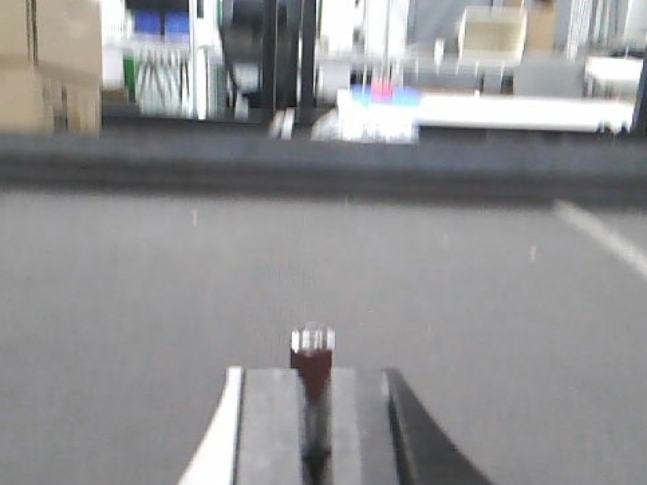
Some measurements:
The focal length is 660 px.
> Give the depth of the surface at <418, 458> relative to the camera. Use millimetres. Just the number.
91
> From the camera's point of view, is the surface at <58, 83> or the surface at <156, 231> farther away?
surface at <58, 83>
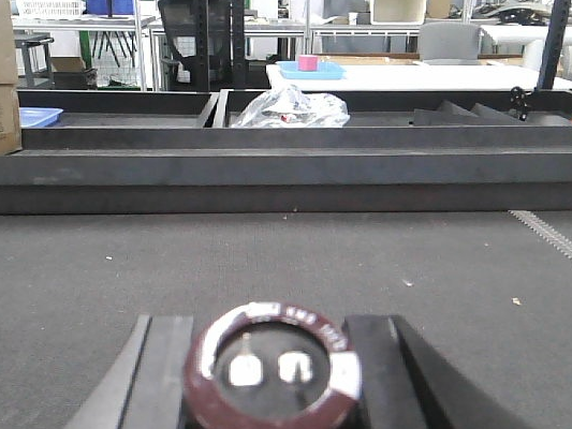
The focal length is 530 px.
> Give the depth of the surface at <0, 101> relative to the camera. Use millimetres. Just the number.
794
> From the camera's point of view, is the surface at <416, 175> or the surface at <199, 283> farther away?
surface at <416, 175>
